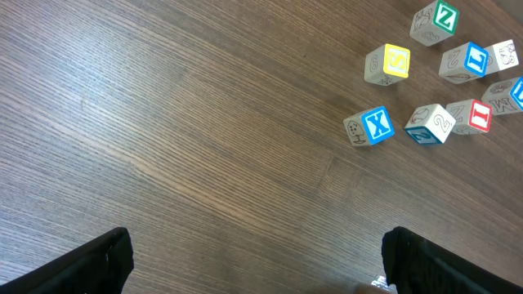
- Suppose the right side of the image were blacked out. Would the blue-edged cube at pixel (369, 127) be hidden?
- Yes
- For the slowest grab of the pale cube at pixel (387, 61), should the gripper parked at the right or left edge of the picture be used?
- Left
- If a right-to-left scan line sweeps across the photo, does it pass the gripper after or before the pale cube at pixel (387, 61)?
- After
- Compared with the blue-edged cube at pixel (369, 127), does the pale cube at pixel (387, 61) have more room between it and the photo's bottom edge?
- Yes
